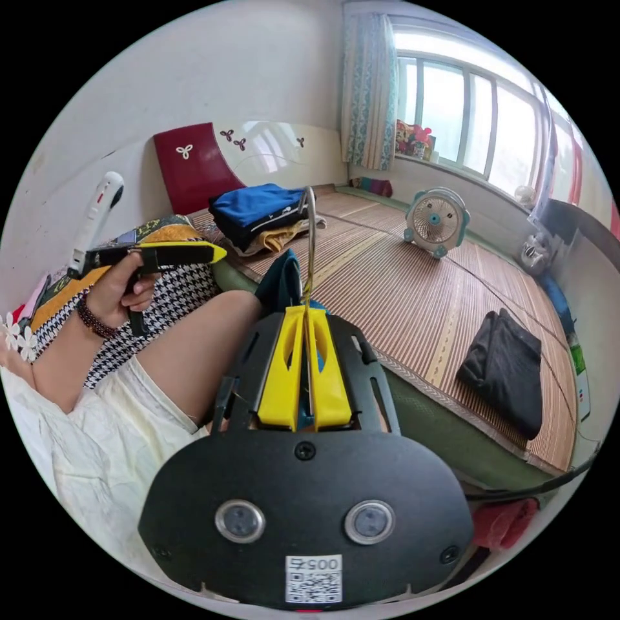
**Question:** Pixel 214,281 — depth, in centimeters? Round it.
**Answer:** 59 centimeters

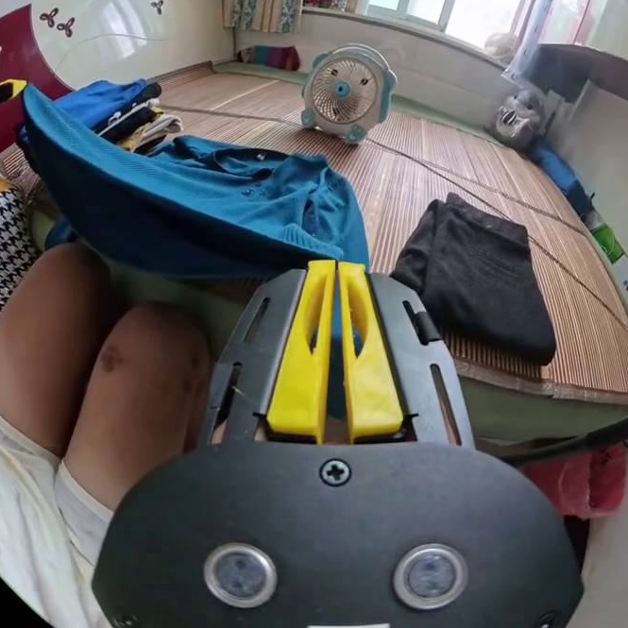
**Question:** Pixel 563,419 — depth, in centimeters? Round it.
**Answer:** 33 centimeters

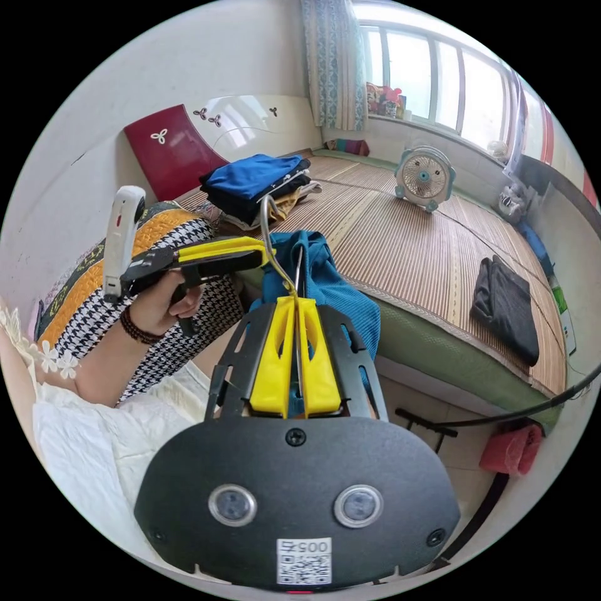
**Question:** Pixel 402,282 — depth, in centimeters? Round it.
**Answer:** 41 centimeters

